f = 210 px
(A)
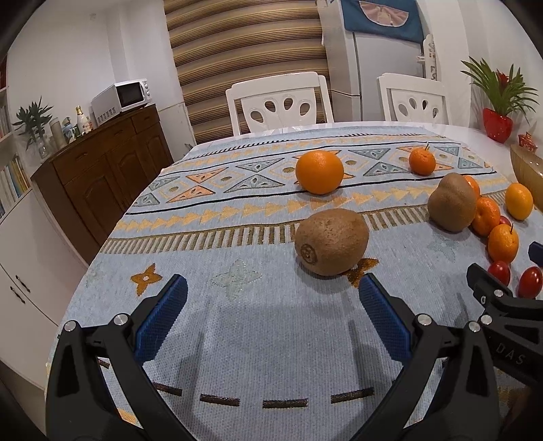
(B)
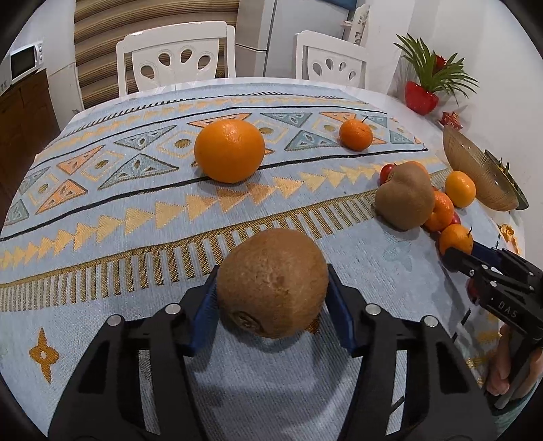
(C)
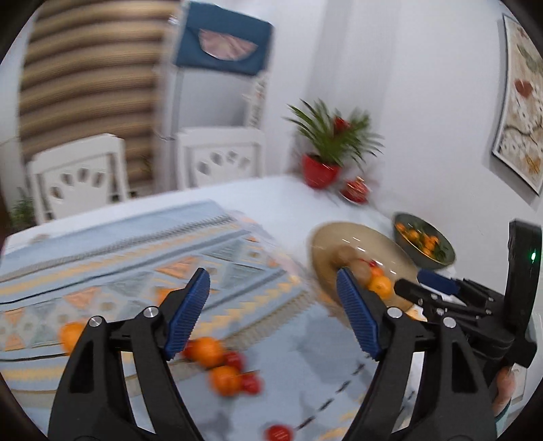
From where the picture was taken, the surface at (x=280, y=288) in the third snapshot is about 367mm away.
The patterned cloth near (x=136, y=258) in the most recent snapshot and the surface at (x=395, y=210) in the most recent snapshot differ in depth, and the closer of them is the patterned cloth near (x=136, y=258) in the most recent snapshot.
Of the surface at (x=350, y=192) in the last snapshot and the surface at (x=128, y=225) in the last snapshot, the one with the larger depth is the surface at (x=350, y=192) in the last snapshot.
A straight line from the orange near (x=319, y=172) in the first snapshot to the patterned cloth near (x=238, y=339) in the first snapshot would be 189mm long.
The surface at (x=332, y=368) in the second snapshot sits 97mm from the camera.
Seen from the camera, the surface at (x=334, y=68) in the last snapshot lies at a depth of 703mm.
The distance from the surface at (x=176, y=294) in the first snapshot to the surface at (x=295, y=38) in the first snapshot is 1936mm.
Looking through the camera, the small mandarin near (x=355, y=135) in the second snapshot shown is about 234mm away.
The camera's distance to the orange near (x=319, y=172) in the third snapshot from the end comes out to 231mm.
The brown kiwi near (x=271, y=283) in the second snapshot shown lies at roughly 82mm from the camera.
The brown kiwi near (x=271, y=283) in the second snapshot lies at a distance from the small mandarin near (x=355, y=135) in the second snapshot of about 226mm.
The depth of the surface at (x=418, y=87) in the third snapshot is 513mm.
